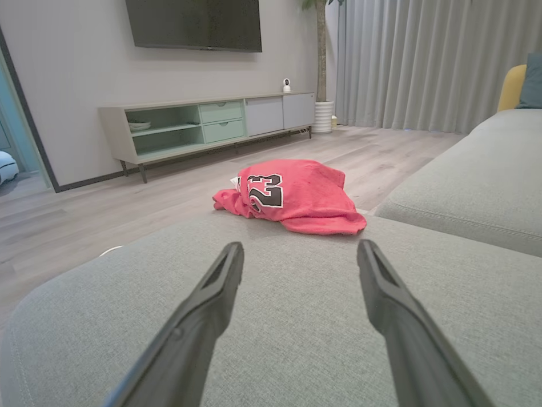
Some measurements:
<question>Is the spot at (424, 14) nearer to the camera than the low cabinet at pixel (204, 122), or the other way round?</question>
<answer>the low cabinet at pixel (204, 122)</answer>
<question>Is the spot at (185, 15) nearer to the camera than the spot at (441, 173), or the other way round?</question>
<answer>the spot at (441, 173)</answer>
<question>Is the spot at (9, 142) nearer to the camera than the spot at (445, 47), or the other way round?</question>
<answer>the spot at (9, 142)</answer>
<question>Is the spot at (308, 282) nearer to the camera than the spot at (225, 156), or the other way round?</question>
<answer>the spot at (308, 282)</answer>
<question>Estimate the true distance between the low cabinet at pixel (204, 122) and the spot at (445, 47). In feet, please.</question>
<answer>about 9.1 feet</answer>
